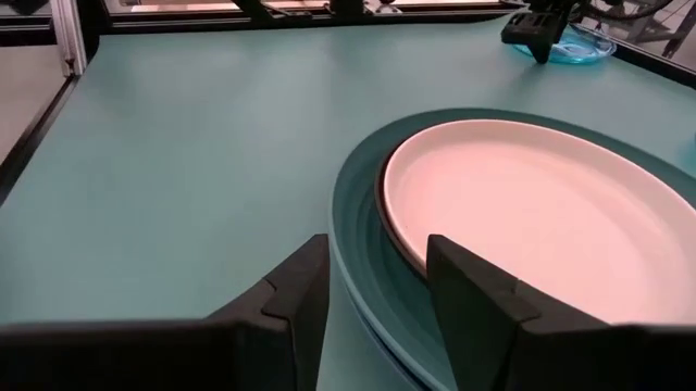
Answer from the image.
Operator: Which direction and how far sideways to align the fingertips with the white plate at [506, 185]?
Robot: Around 10.7 cm to the right.
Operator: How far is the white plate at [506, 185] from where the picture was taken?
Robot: It's roughly 26.0 cm from the lens.
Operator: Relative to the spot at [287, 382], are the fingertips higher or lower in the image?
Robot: In the image, the fingertips appear higher than the spot at [287, 382].
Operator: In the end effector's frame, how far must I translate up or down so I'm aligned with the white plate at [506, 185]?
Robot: Go 2.8 cm down.
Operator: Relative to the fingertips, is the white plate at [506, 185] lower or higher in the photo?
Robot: In the photo, the white plate at [506, 185] appears higher than the fingertips.
